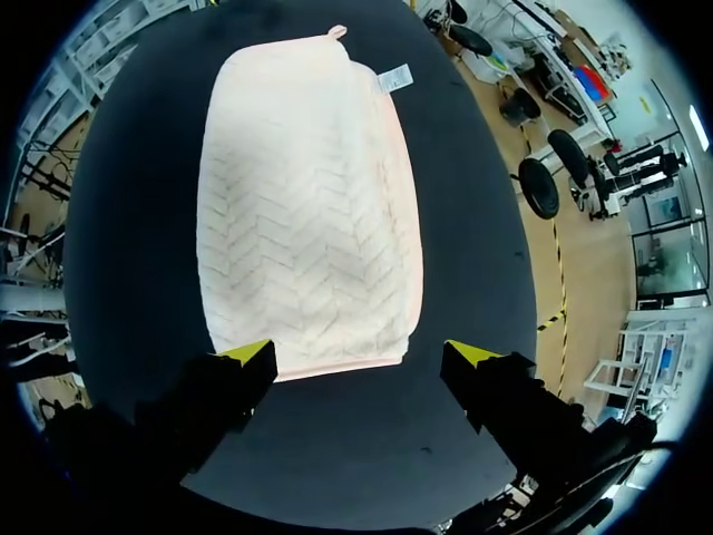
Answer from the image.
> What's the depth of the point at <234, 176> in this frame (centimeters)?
16.8 cm or so.
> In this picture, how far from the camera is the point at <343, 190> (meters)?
The camera is 0.187 m from the point at <343, 190>.
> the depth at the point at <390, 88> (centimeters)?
Somewhere near 20.4 cm.
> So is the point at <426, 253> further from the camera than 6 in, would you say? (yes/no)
yes
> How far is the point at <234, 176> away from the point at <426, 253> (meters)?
Looks like 0.192 m.
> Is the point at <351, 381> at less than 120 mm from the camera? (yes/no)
no
